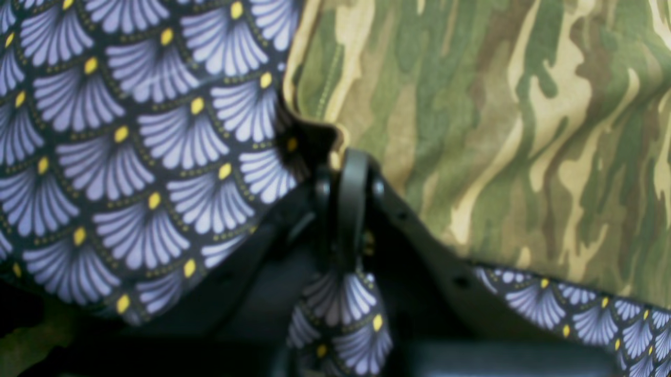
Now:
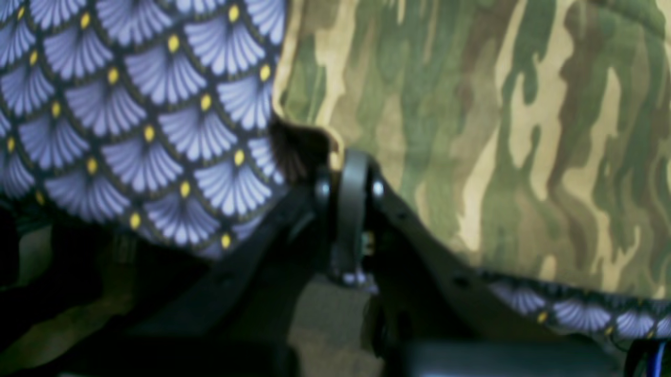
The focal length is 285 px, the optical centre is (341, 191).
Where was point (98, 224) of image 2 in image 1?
[78, 305]
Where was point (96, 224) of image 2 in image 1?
[76, 305]
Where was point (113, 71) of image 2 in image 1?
[121, 131]
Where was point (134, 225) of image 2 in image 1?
[123, 307]
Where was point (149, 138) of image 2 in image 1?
[153, 209]
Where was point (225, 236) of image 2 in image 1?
hidden
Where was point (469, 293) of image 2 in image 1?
on the gripper
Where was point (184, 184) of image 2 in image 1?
[188, 263]
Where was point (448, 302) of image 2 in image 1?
on the gripper
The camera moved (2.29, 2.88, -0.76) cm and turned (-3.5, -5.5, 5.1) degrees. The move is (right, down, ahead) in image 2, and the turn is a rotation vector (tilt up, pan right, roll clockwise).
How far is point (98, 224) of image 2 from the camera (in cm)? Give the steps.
Match in image 1: (78, 305)
Lens distortion: small
Without the rotation = (78, 305) rotated by (3.5, 5.5, -5.1) degrees = (139, 297)
Shift in y = 297 - 224 = 73 px
Pixels from centre = 297 - 191 = 106 px
Depth = (focal length * move down - pixels from centre * move ahead) / shift = (285 * 2.88 - 106 * (-0.76)) / 73 = (820.8 - (-80.56)) / 73 = 901.36 / 73 = 12.3 cm
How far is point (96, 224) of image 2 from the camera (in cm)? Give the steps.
Match in image 1: (76, 305)
Lens distortion: small
Without the rotation = (76, 305) rotated by (3.5, 5.5, -5.1) degrees = (137, 297)
Shift in y = 297 - 224 = 73 px
Pixels from centre = 297 - 191 = 106 px
Depth = (focal length * move down - pixels from centre * move ahead) / shift = (285 * 2.88 - 106 * (-0.76)) / 73 = (820.8 - (-80.56)) / 73 = 901.36 / 73 = 12.3 cm
